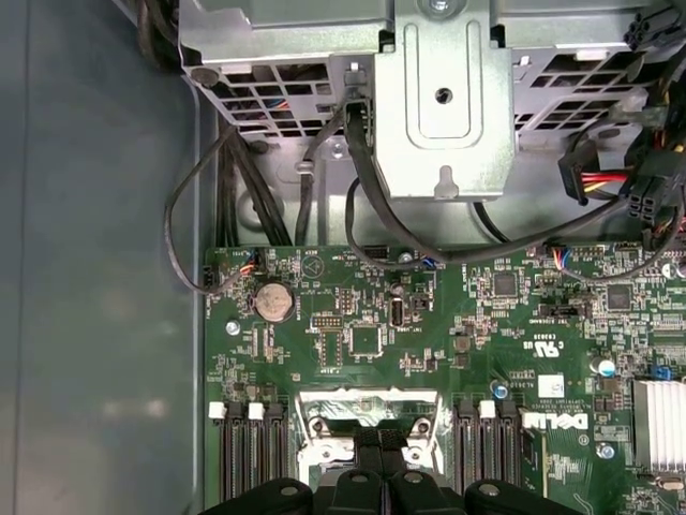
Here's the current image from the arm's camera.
sensor-to-pixel (x=118, y=482) distance (centimeters)	16
camera-to-pixel (x=304, y=115) distance (centimeters)	21
pixel (x=106, y=347) z distance from camera (centimeters)	15
larger camera distance pixel (x=279, y=192) or pixel (x=322, y=456)	pixel (x=279, y=192)
deeper of pixel (x=355, y=254) and pixel (x=110, y=441)	pixel (x=355, y=254)
